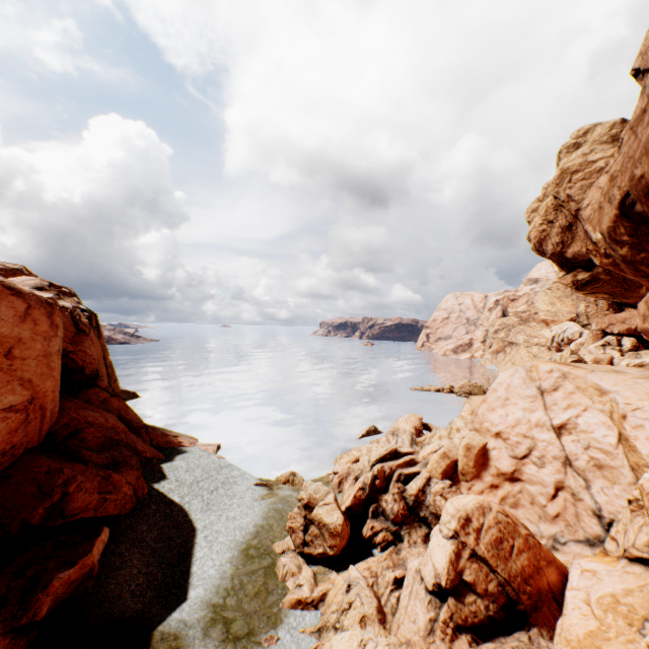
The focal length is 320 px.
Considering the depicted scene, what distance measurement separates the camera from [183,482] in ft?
71.3

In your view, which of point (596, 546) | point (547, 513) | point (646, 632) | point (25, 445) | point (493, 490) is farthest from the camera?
point (25, 445)

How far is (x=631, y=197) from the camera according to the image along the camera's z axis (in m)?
10.1

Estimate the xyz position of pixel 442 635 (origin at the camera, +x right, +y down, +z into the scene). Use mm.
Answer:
(3606, 9488, 9906)

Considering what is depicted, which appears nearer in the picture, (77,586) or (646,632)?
(646,632)

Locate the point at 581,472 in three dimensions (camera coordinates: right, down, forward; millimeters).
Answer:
(10354, 5943, 13070)

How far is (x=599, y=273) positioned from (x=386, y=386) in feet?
122

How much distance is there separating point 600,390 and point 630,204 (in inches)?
284

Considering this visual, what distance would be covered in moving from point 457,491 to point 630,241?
521 inches

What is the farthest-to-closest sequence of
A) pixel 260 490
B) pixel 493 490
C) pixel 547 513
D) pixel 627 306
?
pixel 627 306 → pixel 260 490 → pixel 493 490 → pixel 547 513

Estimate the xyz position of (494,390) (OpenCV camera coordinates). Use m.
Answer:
(8.78, 3.43, 16.78)

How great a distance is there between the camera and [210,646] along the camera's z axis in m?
11.3

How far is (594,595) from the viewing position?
978cm

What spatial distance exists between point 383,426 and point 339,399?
45.8 feet

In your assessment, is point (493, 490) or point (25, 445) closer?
point (493, 490)

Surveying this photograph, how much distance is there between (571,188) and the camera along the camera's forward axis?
3766 cm

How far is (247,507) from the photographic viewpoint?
20047 mm

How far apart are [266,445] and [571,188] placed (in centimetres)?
4472

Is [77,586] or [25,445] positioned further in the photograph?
[25,445]

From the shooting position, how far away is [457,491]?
1673 centimetres

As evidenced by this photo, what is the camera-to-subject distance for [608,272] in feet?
119

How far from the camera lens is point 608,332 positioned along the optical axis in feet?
215

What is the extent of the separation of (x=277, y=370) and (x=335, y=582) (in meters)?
66.3
